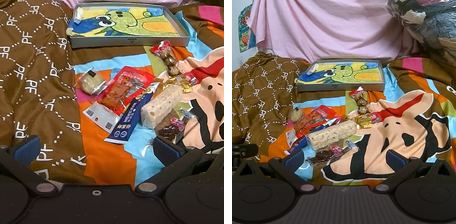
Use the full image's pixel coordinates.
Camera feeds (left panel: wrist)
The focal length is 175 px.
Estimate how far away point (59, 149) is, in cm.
26.2
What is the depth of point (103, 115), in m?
0.316
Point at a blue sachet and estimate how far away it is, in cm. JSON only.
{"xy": [130, 119], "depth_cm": 29.2}
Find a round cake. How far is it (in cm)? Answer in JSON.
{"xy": [91, 81], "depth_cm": 36.5}
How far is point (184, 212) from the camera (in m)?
0.042
